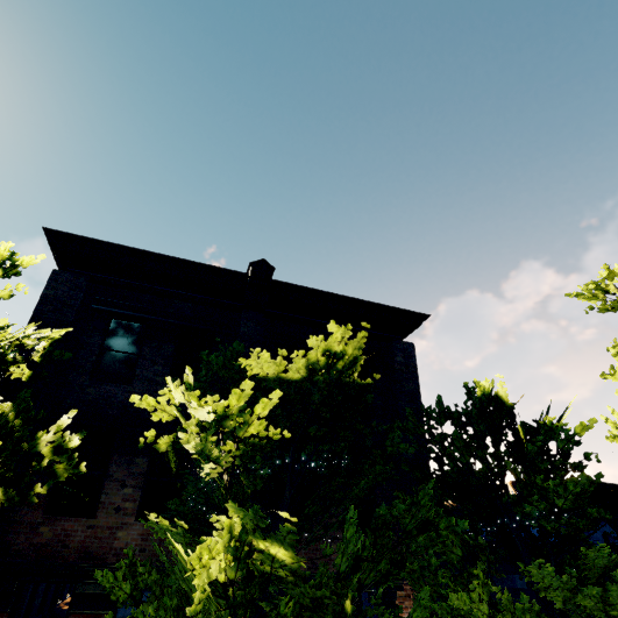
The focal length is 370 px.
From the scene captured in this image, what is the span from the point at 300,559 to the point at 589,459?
5638 mm

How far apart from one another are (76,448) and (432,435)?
827 centimetres

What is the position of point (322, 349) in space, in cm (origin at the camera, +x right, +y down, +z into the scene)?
(23, 73, 634)

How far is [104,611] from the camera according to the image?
6.67 metres

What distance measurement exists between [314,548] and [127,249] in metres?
9.23

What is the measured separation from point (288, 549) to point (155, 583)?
2869 mm

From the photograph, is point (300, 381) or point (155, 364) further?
point (155, 364)

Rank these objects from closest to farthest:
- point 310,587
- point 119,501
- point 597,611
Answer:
point 310,587 → point 597,611 → point 119,501

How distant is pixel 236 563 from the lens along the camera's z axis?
385 cm

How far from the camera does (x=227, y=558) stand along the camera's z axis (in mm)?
3854

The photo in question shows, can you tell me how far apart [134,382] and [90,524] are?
3.22m

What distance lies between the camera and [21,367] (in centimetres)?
759

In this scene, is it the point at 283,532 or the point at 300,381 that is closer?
the point at 283,532

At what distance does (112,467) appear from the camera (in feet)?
26.3

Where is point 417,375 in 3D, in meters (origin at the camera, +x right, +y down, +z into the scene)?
(3.43, 2.19, 11.98)

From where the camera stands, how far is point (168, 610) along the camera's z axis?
499 cm

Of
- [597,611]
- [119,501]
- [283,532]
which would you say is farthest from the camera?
[119,501]

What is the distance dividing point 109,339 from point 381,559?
27.3ft

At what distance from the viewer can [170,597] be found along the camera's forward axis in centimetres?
505

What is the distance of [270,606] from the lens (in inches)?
171

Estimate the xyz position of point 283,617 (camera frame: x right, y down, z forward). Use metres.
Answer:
(-0.29, 3.47, 3.94)

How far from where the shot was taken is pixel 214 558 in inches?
145

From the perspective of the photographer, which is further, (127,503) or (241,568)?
(127,503)
